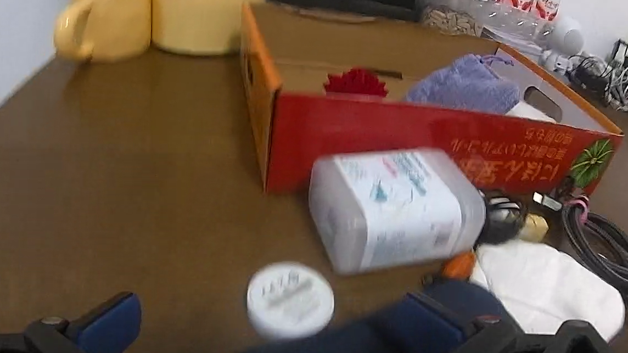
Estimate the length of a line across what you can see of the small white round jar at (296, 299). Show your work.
True size ≈ 4.2 cm
Edge pixels: (246, 303), (334, 297)
Size in pixels = √((334 - 246)² + (303 - 297)²) = 88 px
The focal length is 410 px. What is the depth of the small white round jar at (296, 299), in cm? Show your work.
Distance = focal length · true size / size in pixels = 410 · 4.2 / 88 = 19.6 cm
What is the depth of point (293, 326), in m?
0.174
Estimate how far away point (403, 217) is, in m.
0.192
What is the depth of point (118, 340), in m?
0.117
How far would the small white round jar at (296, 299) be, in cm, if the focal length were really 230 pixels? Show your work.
Distance = focal length · true size / size in pixels = 230 · 4.2 / 88 = 11.0 cm
